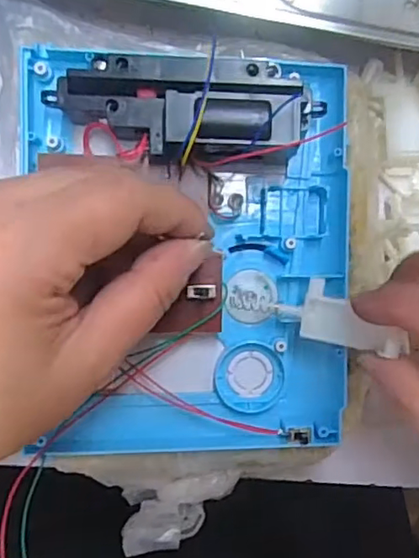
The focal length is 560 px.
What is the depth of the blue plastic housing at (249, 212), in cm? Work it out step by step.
Opposite edges: (177, 53), (177, 453)
True size ≈ 16.6 cm
Apparent size = 453 - 53 = 400 px
Distance = focal length * true size / apparent size = 560 * 16.6 / 400 = 23.2 cm
